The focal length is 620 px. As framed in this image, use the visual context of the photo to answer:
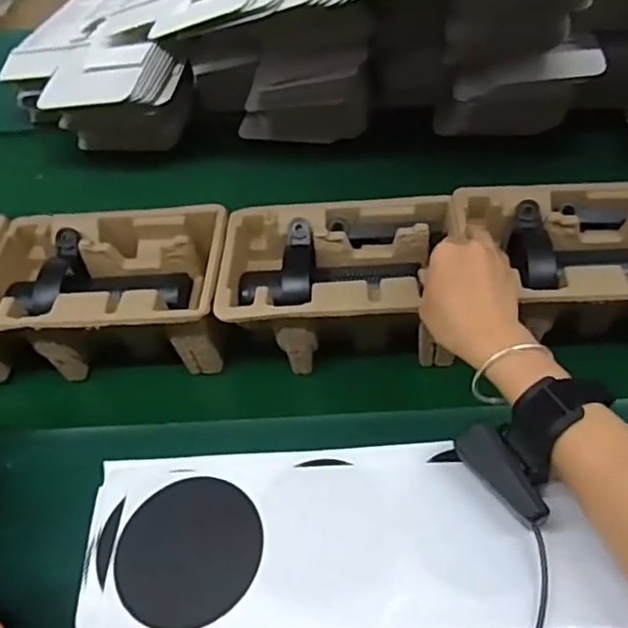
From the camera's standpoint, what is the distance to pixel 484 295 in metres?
0.434

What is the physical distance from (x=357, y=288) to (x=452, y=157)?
15.88 inches

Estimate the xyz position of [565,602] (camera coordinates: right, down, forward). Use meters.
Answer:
(0.150, 0.172, 0.365)

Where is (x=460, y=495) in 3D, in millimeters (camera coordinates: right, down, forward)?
(99, 123, 416)

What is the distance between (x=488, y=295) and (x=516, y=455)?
0.113 m

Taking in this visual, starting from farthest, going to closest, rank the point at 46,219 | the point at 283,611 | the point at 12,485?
1. the point at 46,219
2. the point at 12,485
3. the point at 283,611

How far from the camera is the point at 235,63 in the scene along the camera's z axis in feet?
2.844

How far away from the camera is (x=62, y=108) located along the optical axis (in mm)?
847

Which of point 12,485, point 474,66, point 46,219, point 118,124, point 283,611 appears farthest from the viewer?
point 118,124

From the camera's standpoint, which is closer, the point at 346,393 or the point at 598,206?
the point at 598,206

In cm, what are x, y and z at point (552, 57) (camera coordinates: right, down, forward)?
(30.1, -32.4, 75.1)

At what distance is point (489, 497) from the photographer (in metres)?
0.410

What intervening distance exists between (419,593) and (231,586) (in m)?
0.118

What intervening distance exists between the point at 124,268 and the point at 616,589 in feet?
1.639

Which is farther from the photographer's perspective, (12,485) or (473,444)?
(12,485)

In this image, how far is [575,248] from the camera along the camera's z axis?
1.887 ft

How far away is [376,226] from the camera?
1.985ft

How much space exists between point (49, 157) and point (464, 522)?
2.467 feet

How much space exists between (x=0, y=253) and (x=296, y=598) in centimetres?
43.7

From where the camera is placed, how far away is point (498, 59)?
74.7 cm

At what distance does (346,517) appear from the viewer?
419 mm

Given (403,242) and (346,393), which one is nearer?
(403,242)

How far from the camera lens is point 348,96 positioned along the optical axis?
771mm
